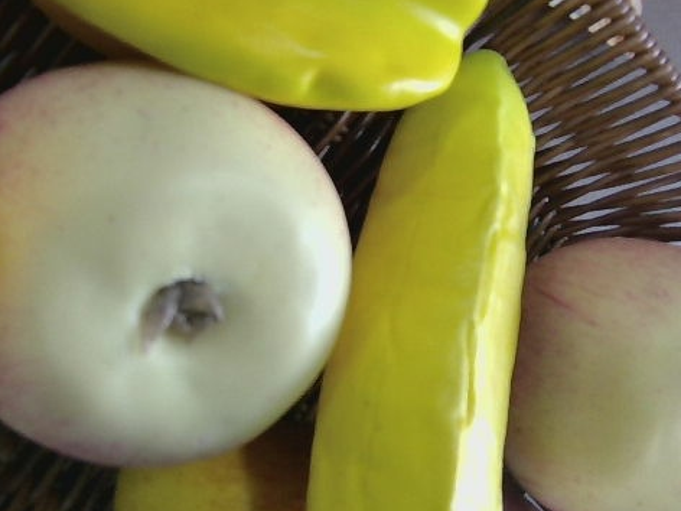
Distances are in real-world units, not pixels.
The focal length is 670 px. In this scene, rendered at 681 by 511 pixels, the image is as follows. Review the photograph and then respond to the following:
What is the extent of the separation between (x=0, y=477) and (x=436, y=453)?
0.118 m

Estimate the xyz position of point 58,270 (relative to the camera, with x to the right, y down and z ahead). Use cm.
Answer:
(-4.4, 0.2, 10.3)

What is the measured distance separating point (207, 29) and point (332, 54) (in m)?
0.024

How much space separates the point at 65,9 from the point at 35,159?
0.030m

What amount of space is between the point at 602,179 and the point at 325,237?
0.122m

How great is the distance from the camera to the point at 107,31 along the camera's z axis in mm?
116

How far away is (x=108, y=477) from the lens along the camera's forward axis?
18.3 centimetres

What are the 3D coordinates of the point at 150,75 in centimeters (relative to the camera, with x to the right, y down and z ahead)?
(-3.3, -3.1, 11.5)

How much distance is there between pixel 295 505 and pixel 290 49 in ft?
0.307

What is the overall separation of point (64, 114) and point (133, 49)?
0.063 ft

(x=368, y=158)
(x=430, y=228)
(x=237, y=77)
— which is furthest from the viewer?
(x=368, y=158)

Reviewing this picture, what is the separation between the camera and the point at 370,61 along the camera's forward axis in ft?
0.418

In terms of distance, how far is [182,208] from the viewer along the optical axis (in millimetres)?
108

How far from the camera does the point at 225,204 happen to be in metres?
0.111

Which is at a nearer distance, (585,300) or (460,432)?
(460,432)

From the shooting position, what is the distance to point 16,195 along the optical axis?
103 millimetres

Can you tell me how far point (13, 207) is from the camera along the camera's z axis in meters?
0.103

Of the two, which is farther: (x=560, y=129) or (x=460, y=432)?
(x=560, y=129)

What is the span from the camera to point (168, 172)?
0.352 ft

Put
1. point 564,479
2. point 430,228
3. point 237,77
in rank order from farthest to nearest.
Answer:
1. point 564,479
2. point 430,228
3. point 237,77

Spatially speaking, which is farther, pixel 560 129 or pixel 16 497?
pixel 560 129

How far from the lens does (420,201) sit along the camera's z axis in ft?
0.472

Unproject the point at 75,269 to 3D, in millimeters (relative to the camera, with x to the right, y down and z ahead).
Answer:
(-42, 2, 103)
